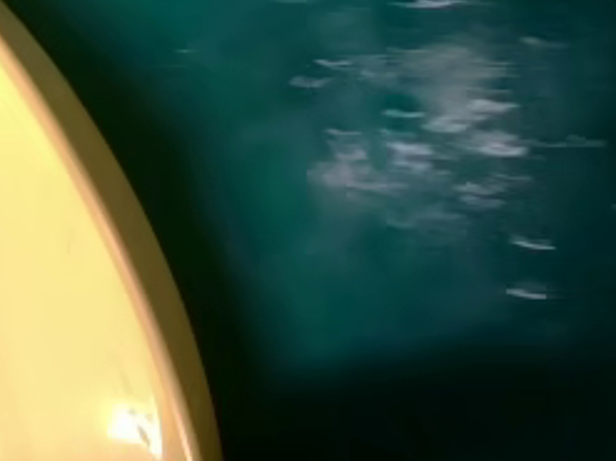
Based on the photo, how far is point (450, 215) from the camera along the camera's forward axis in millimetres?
86

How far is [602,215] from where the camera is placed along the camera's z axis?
0.081 m

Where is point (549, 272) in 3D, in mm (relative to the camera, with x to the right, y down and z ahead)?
(24, 4, 84)

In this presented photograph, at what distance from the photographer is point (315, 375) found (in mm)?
94

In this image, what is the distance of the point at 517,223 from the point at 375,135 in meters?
0.017

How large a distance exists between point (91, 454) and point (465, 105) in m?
0.063

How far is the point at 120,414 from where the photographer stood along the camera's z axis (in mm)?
100

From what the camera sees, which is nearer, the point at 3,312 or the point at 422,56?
the point at 422,56

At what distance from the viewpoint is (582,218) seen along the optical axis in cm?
8.2

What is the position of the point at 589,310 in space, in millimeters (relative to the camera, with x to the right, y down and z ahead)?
(28, 8, 84)

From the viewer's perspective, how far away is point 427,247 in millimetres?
87

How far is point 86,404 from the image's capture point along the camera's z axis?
10.1 centimetres

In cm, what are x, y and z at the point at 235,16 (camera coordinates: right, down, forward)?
(-0.8, -2.4, 8.8)

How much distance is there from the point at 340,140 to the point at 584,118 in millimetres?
24

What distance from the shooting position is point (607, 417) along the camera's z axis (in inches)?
3.37

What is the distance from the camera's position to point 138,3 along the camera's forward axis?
9.2 cm

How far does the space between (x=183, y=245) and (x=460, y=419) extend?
3.7 centimetres

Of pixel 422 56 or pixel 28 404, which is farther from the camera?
pixel 28 404
